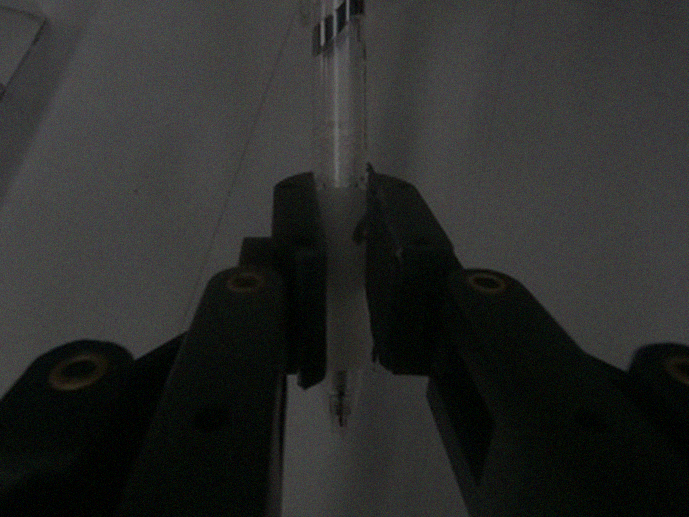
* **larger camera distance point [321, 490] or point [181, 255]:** Point [181, 255]
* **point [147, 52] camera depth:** 199 millimetres
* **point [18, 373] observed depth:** 158 millimetres
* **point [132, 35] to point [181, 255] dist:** 109 millimetres
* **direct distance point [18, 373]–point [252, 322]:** 140 millimetres
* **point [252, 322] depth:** 69 millimetres
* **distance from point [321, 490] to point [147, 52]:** 190 millimetres
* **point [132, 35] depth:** 202 millimetres
